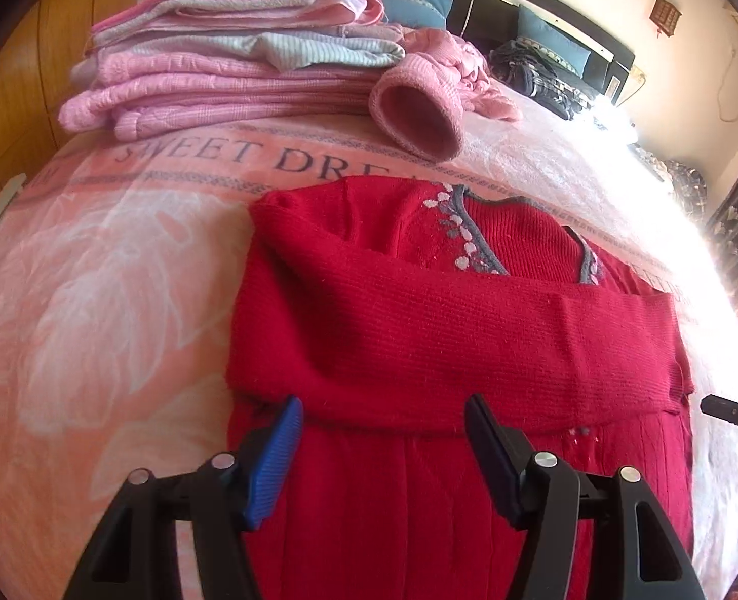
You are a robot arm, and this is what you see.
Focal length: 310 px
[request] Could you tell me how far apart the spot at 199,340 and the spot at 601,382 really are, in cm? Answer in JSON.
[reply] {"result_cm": 26.8}
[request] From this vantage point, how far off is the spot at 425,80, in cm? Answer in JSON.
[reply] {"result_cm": 25.1}
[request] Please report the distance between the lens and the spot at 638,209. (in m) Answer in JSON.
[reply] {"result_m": 0.484}
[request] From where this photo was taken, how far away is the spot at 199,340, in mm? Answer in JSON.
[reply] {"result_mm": 158}
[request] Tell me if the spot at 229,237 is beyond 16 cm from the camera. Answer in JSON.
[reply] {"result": true}
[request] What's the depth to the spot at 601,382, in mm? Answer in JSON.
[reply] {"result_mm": 173}
